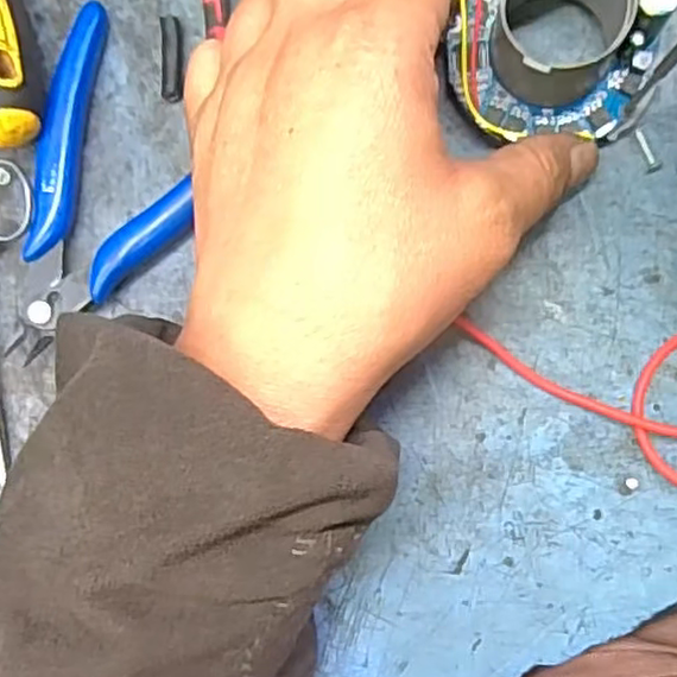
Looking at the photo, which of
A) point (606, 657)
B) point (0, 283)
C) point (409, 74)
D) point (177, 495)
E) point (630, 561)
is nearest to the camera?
point (177, 495)

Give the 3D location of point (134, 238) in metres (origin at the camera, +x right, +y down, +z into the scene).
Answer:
(-0.071, -0.033, 0.273)

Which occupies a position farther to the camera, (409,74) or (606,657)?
(606,657)

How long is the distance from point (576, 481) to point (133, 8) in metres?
0.23

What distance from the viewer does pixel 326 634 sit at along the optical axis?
10.30 inches

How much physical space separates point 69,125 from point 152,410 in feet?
0.48

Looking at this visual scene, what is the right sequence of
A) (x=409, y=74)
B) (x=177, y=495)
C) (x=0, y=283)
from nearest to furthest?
(x=177, y=495) < (x=409, y=74) < (x=0, y=283)

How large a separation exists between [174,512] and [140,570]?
0.051ft

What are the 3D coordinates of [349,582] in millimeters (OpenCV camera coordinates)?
(4, 87, 262)

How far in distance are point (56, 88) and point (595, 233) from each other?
0.19 m

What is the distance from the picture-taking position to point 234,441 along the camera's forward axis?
172 millimetres

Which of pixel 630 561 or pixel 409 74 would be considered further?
pixel 630 561

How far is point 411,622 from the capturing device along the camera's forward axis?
0.26 metres

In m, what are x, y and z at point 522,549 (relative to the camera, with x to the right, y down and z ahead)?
(0.064, 0.074, 0.258)

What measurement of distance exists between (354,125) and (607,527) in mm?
158

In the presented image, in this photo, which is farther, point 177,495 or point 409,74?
point 409,74

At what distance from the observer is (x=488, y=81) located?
26.8cm

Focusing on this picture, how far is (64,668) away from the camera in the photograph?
178mm

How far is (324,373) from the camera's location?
193 mm

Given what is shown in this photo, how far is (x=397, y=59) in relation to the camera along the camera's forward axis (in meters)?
0.20

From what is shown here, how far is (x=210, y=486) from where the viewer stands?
0.17m

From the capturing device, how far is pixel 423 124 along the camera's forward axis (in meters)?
0.20

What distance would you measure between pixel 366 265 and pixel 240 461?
5.9cm
